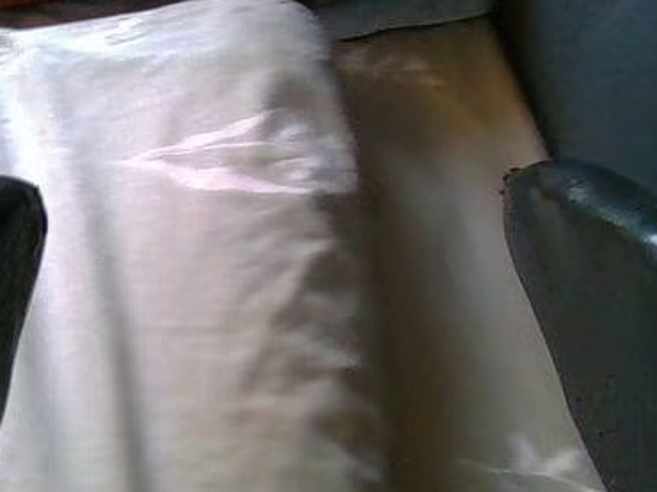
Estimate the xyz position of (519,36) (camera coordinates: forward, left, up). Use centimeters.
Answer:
(64.2, -16.9, 18.7)

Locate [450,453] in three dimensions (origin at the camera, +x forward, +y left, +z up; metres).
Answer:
(0.413, -0.068, -0.117)

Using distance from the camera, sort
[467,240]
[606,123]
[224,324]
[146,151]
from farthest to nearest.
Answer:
[467,240]
[606,123]
[146,151]
[224,324]

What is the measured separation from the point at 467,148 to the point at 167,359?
37.7 cm

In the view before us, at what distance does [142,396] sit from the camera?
0.948 ft

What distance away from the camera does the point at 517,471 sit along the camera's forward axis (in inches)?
16.18

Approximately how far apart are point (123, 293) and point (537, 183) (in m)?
0.27

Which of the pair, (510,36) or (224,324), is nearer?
(224,324)

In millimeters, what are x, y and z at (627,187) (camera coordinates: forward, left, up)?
(85, -34, 7)

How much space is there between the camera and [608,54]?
0.47 m

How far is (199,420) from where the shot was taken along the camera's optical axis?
0.920ft

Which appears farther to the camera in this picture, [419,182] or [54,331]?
[419,182]

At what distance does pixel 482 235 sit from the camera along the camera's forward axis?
1.768 ft

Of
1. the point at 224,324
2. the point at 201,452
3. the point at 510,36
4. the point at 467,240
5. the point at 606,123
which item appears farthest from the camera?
the point at 510,36

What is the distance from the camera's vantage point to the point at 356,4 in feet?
2.21

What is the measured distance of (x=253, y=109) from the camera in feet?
1.39

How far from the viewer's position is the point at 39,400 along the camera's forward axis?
0.951ft

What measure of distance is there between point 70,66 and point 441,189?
0.29m

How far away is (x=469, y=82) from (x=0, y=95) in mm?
411

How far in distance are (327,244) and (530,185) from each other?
0.26 m

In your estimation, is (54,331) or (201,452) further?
(54,331)

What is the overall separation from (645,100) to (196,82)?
10.57 inches

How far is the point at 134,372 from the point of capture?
297mm
